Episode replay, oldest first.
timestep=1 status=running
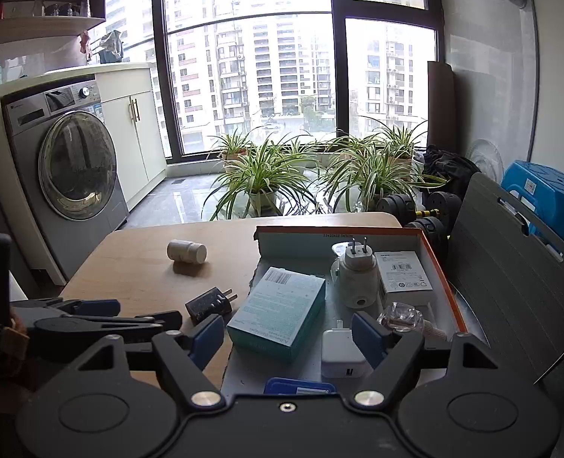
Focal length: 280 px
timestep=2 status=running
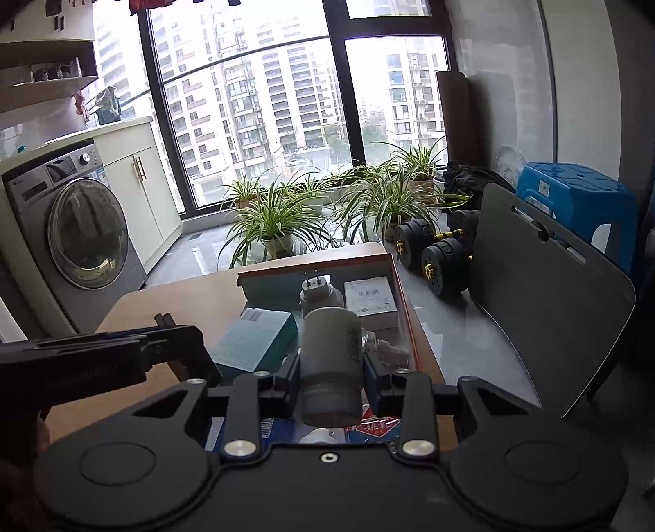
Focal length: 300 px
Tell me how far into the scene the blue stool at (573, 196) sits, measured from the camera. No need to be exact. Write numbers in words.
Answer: forty-seven centimetres
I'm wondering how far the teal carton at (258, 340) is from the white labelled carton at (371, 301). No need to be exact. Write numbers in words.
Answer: fourteen centimetres
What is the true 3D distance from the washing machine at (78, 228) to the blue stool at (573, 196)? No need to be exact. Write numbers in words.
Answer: one hundred sixty-four centimetres
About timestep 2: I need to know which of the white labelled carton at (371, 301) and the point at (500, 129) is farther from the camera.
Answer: the point at (500, 129)
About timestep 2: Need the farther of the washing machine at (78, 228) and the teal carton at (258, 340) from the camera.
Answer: the washing machine
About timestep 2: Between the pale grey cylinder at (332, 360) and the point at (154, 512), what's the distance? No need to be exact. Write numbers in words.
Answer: ten centimetres
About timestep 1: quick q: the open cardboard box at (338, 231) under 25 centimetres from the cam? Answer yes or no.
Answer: no
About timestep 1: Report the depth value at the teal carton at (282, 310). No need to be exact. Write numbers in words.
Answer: twenty-seven centimetres
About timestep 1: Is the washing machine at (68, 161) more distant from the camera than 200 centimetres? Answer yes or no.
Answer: no
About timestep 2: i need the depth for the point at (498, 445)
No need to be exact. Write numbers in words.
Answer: five centimetres
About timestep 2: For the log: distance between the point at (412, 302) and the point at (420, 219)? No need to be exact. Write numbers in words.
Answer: thirty-three centimetres
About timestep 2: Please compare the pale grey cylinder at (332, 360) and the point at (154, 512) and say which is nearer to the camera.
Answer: the point at (154, 512)
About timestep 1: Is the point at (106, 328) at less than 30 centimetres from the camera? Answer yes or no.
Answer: yes
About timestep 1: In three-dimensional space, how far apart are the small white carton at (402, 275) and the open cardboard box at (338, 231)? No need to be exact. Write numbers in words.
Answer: eleven centimetres
